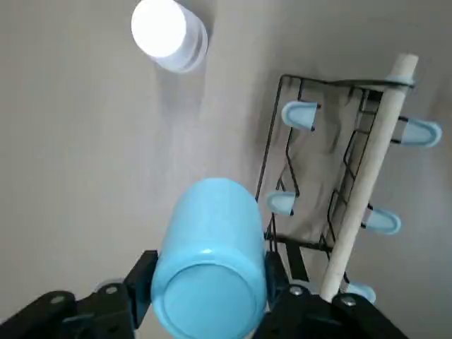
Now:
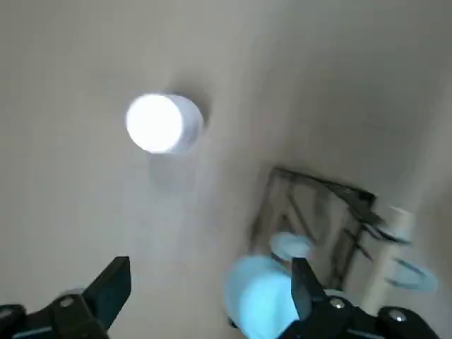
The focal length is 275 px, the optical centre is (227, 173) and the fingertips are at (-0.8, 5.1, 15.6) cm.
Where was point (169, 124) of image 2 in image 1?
[173, 24]
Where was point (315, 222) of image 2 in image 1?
[325, 129]
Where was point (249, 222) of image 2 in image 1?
[258, 132]
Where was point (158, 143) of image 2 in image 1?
[163, 48]
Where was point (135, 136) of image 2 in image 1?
[140, 41]
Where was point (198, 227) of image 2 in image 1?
[209, 142]
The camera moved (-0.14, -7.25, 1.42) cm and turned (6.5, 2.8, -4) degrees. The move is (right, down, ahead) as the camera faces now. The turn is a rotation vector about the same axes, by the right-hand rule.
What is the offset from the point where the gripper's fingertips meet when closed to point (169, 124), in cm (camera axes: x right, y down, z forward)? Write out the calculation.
In image 1: (173, 24)
Lens distortion: small
Without the rotation = (173, 24) rotated by (-6.5, -2.8, 4) degrees = (171, 57)
Parallax in y = 57 − 124 = -67 px
Pixels from centre = 57 − 173 = -116 px
Depth = (focal length × move down − pixels from centre × move ahead) ÷ parallax = (275 × (-7.25) − (-116) × 1.42) ÷ (-67) = (-1993.75 − (-164.72)) ÷ (-67) = -1829.03 ÷ (-67) = 27.3 cm
Right of the camera = (x − centre x) × depth ÷ focal length = (169 − 227) × 27.3 ÷ 275 = -5.8 cm
Down from the camera = (y − centre y) × depth ÷ focal length = (124 − 173) × 27.3 ÷ 275 = -4.9 cm
Offset = (right, down, depth) − fingertips = (-5.8, -4.9, 27.3) − (-0.8, 5.1, 15.6) = (-5.0, -10.0, 11.7) cm
Between the fingers? no
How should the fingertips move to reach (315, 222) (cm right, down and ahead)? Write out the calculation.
In image 1: (325, 129)
Lens distortion: small
Without the rotation = (325, 129) rotated by (-6.5, -2.8, 4) degrees = (311, 167)
Parallax in y = 167 − 222 = -55 px
Pixels from centre = 167 − 173 = -6 px
Depth = (focal length × move down − pixels from centre × move ahead) ÷ parallax = (275 × (-7.25) − (-6) × 1.42) ÷ (-55) = (-1993.75 − (-8.52)) ÷ (-55) = -1985.23 ÷ (-55) = 36.1 cm
Right of the camera = (x − centre x) × depth ÷ focal length = (315 − 227) × 36.1 ÷ 275 = 11.6 cm
Down from the camera = (y − centre y) × depth ÷ focal length = (222 − 173) × 36.1 ÷ 275 = 6.4 cm
Offset = (right, down, depth) − fingertips = (11.6, 6.4, 36.1) − (-0.8, 5.1, 15.6) = (12.4, 1.3, 20.5) cm
Between the fingers? no
